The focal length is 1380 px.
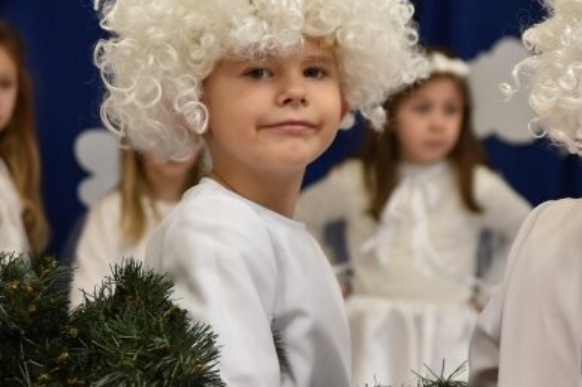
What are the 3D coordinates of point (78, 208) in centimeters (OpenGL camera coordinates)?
(-81, -6, -531)

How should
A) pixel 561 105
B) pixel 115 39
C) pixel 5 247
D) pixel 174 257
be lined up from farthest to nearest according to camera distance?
pixel 5 247, pixel 115 39, pixel 174 257, pixel 561 105

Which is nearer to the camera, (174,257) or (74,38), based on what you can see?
(174,257)

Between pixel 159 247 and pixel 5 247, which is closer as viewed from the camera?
pixel 159 247

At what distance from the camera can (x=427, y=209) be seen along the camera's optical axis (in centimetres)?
477

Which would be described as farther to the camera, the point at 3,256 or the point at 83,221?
the point at 83,221

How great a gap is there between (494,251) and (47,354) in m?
3.26

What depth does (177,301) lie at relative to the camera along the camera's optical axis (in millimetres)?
1860

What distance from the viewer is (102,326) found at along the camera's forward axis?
171 cm

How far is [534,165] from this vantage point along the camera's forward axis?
545 centimetres

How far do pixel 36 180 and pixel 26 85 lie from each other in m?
0.33

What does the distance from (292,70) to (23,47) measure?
2.94 metres

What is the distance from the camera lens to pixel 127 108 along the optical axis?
7.36 feet

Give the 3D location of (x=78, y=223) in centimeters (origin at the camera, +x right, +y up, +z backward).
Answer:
(-78, -11, -514)

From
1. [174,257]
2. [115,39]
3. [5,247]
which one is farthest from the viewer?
[5,247]

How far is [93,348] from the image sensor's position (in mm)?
1690

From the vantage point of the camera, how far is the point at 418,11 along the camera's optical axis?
531 centimetres

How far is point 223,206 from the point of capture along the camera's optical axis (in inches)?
79.7

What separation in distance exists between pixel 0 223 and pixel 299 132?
2635 mm

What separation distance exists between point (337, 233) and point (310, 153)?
269 cm

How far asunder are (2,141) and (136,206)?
557mm

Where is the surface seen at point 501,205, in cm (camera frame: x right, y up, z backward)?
(74, -4, -483)

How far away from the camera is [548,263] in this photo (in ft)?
5.81
